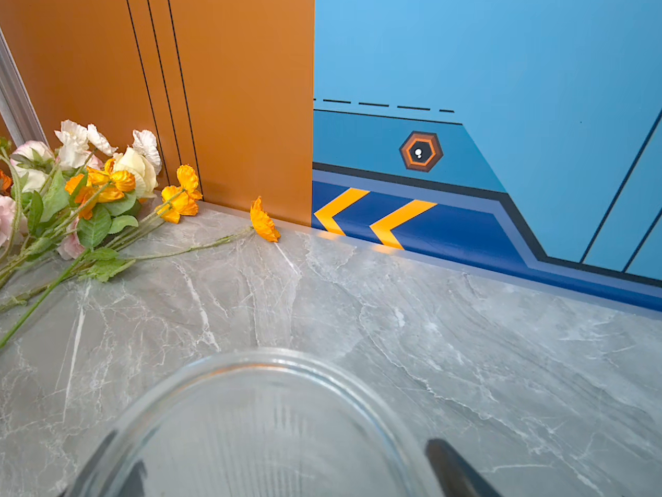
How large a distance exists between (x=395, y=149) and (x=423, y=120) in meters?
0.042

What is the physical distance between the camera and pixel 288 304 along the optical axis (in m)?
0.379

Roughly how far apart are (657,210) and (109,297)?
1.876 ft

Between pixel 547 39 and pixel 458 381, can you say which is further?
pixel 547 39

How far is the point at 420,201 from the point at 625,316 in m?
0.225

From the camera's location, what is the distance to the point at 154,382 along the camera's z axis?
29.1 centimetres

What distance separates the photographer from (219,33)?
1.425 feet

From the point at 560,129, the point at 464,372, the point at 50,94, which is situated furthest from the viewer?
the point at 50,94

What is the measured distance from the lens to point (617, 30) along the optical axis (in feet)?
1.095

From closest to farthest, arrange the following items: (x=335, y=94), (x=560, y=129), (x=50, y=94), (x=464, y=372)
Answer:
(x=464, y=372), (x=560, y=129), (x=335, y=94), (x=50, y=94)

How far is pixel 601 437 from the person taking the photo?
0.295 meters

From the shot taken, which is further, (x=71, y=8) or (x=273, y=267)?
(x=71, y=8)

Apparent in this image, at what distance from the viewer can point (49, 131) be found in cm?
63.8

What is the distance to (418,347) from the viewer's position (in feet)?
1.137

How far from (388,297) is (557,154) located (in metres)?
0.213

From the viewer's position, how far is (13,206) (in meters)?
0.389

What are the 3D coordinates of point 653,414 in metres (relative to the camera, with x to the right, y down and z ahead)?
(0.246, 0.122, 0.314)

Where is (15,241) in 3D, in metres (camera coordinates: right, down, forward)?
(-0.407, -0.008, 0.396)

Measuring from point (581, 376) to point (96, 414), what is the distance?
16.28 inches

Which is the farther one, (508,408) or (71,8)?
(71,8)

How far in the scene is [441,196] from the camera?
45.2 cm

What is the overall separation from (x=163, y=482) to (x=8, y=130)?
2.772 ft

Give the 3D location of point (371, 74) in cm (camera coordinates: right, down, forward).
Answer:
(4.1, -18.0, 40.6)
